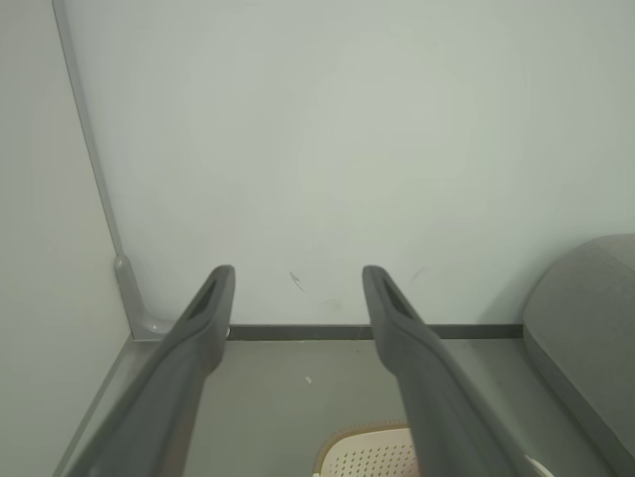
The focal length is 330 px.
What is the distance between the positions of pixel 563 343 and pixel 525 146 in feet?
1.233

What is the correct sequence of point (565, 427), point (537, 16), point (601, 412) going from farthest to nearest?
point (565, 427) → point (601, 412) → point (537, 16)

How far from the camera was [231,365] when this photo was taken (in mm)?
686

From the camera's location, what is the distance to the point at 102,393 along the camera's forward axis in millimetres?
567

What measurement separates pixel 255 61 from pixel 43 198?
1.173 ft

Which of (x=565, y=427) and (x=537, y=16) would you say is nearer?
(x=537, y=16)

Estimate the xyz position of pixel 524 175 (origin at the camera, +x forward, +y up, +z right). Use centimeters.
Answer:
(60.3, 11.7, 38.3)

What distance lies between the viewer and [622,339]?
0.509 m

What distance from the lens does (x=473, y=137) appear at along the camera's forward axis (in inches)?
22.16

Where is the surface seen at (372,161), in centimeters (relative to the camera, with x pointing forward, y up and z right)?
(57.6, 13.6, 9.8)

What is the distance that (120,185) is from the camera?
0.566 m

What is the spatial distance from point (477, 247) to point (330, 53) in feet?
1.566

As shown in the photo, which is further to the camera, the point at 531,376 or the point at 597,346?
the point at 531,376

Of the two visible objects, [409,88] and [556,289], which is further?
[556,289]

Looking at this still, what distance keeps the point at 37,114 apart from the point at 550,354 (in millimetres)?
953

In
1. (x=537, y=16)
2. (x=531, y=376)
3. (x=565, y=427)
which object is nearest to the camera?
(x=537, y=16)

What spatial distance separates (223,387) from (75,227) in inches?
15.74

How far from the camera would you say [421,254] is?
0.686 metres

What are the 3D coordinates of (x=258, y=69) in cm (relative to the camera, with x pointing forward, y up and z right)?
(48.9, 26.1, -9.2)

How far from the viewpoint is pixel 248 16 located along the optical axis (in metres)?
0.451

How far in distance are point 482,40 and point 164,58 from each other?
48.6cm

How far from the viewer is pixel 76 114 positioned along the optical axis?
1.537 ft

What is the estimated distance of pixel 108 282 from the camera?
58.2cm
